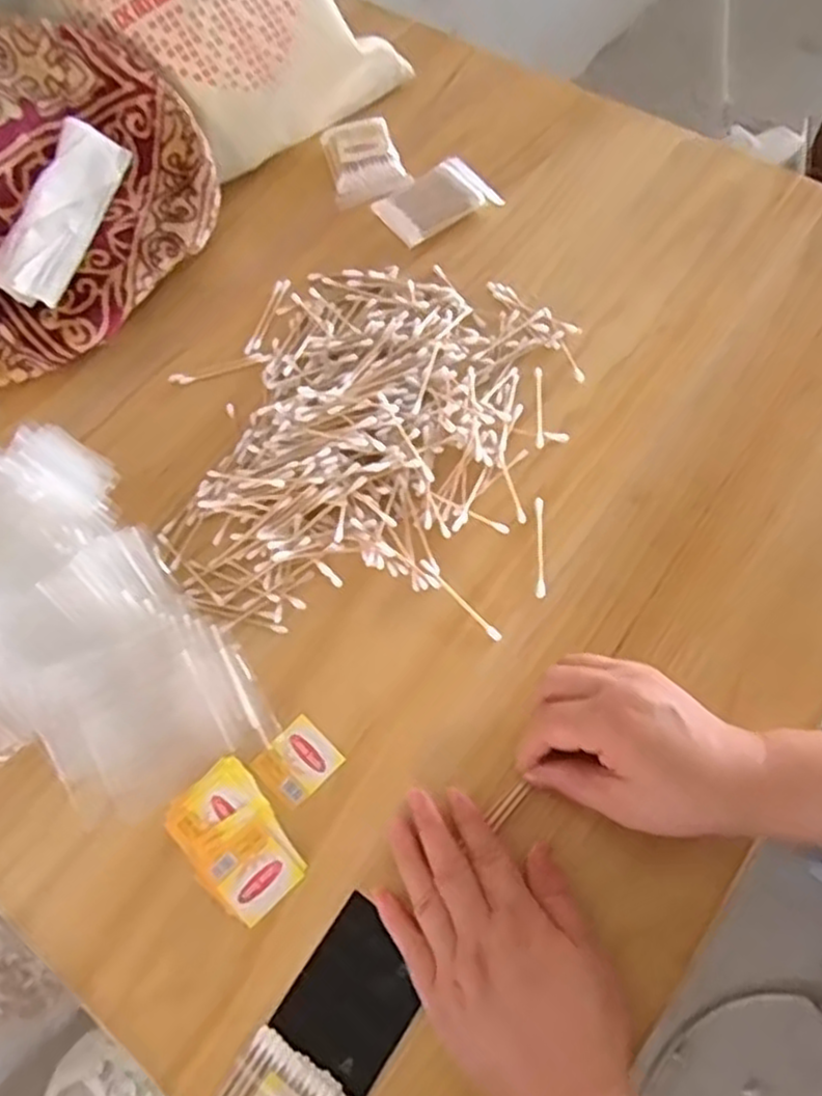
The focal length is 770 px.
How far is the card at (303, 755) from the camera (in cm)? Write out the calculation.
Endpoints: (324, 735), (270, 790)
Physical span ≈ 4.7 cm
Span in the image = √((324 - 270)² + (790 - 735)²) = 77 px
Depth = focal length × physical span / span in the image = 770 × 4.7 / 77 = 47.0 cm
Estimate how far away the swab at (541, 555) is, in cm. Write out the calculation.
Endpoints: (541, 498), (540, 600)
Physical span ≈ 6.7 cm
Span in the image = √((541 - 540)² + (600 - 498)²) = 102 px
Depth = focal length × physical span / span in the image = 770 × 6.7 / 102 = 50.6 cm
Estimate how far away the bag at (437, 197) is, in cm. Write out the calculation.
Endpoints: (384, 225), (481, 178)
Physical span ≈ 8.9 cm
Span in the image = √((481 - 384)² + (225 - 178)²) = 108 px
Depth = focal length × physical span / span in the image = 770 × 8.9 / 108 = 63.5 cm
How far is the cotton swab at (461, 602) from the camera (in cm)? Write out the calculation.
Endpoints: (420, 562), (498, 641)
Physical span ≈ 7.1 cm
Span in the image = √((498 - 420)² + (641 - 562)²) = 111 px
Depth = focal length × physical span / span in the image = 770 × 7.1 / 111 = 49.3 cm
